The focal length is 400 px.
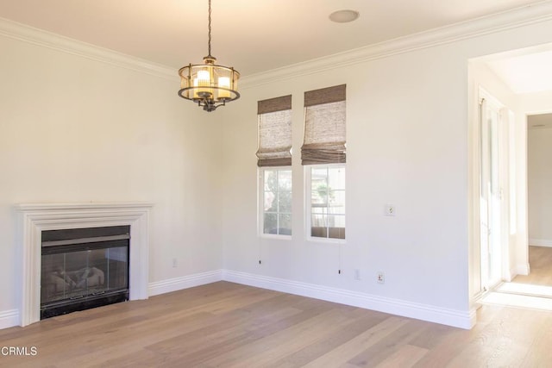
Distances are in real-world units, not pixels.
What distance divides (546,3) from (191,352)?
161 inches

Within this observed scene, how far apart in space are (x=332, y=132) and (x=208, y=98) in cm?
226

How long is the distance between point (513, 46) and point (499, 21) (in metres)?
0.26

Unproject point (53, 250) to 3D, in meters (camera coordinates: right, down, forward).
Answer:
(-2.28, 0.68, 4.05)

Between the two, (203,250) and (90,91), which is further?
(203,250)

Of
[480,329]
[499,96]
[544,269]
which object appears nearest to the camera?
[480,329]

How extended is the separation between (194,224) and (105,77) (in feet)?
7.06

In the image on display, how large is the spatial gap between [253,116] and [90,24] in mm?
2323

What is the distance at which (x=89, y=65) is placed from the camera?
172 inches

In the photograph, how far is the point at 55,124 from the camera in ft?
13.5

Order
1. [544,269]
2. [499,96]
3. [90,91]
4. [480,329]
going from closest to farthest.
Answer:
[480,329]
[90,91]
[499,96]
[544,269]

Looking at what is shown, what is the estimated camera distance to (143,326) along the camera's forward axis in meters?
3.78

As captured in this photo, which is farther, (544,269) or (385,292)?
(544,269)

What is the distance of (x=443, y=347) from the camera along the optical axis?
324 cm

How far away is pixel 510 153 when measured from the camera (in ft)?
19.6

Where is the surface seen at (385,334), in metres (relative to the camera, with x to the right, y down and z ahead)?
(0.98, 1.35, 3.54)

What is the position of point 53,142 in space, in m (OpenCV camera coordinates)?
(-2.30, -0.43, 4.08)

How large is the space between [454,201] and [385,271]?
1047mm

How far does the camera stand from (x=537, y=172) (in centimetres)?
945

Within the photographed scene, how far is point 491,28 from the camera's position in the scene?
11.8ft

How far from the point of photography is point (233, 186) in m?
5.68

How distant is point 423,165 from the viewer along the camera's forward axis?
13.1ft

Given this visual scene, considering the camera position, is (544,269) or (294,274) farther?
(544,269)
